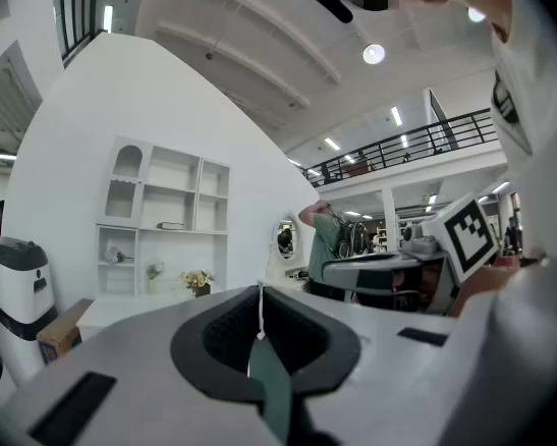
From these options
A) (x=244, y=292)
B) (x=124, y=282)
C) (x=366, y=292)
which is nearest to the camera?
(x=244, y=292)

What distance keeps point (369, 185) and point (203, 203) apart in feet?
14.01

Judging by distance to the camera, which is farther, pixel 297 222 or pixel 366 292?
pixel 297 222

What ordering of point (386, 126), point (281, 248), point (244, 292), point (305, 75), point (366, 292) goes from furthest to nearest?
point (386, 126) > point (305, 75) > point (281, 248) > point (366, 292) > point (244, 292)

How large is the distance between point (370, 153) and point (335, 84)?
296.9 cm

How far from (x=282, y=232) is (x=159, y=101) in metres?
2.18

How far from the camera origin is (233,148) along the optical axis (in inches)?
64.85

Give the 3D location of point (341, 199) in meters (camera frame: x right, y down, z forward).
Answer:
(2.015, -0.741, 4.740)

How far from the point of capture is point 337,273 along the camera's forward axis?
163 mm

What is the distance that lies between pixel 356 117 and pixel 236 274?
611.6cm

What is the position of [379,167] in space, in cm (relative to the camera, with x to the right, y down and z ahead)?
(295.7, -155.8, 396.1)

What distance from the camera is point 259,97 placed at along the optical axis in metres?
4.47

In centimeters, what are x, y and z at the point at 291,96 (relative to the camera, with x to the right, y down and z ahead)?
(58.3, -450.5, 451.9)

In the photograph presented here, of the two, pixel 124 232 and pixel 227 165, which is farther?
pixel 227 165

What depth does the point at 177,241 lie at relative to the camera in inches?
47.05

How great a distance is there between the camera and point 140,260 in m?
0.96

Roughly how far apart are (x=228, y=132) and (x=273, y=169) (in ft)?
2.58

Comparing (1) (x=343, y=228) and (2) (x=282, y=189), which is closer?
(1) (x=343, y=228)

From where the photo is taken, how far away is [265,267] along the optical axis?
1872 mm

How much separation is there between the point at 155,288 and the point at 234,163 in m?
1.49

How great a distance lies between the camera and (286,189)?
225.3cm

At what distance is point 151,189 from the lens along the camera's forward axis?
94.9 centimetres

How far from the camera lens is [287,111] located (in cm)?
529.0
